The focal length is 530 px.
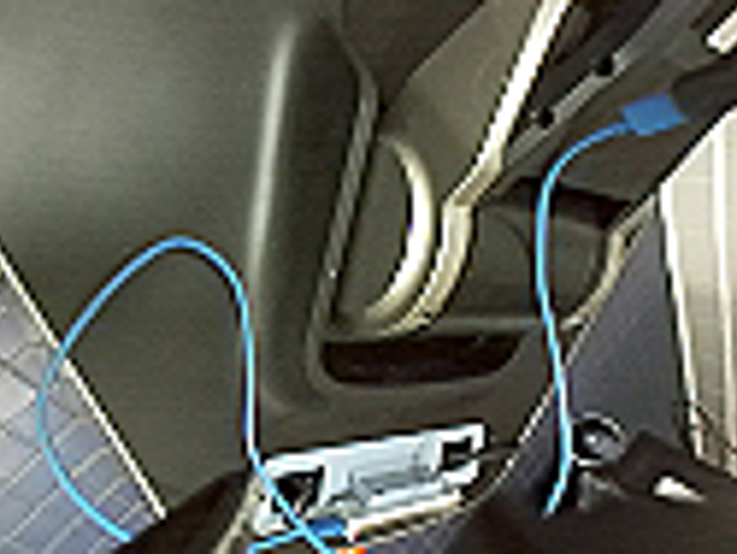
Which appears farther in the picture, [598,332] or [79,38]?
[598,332]

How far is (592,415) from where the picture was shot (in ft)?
4.307

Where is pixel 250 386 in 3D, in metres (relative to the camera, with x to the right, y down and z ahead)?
(-0.070, 0.065, 0.308)

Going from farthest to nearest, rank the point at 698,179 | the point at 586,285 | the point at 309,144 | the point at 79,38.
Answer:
the point at 698,179, the point at 586,285, the point at 309,144, the point at 79,38

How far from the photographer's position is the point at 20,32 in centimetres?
21.7

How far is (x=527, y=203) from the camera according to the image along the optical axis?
11.97 inches

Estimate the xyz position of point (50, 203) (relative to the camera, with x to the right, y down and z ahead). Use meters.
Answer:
(-0.148, -0.034, 0.233)

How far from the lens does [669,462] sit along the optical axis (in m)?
1.113

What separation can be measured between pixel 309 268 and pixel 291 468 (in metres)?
0.141

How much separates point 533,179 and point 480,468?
273mm

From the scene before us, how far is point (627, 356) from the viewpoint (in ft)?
4.583

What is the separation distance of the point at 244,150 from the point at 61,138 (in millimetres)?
91

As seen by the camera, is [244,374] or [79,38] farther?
[244,374]

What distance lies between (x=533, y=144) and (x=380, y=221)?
0.269 ft

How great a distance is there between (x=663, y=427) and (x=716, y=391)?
7.01 inches

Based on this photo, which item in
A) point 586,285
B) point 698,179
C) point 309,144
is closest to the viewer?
point 309,144

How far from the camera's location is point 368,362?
37.8 cm

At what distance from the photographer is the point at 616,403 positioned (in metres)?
1.435

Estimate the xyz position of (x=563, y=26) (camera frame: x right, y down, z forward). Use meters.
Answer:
(0.086, -0.111, 0.247)

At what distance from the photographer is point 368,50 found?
1.179 feet

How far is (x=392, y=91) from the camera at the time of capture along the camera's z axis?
1.228 feet

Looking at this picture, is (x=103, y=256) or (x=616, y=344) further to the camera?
(x=616, y=344)
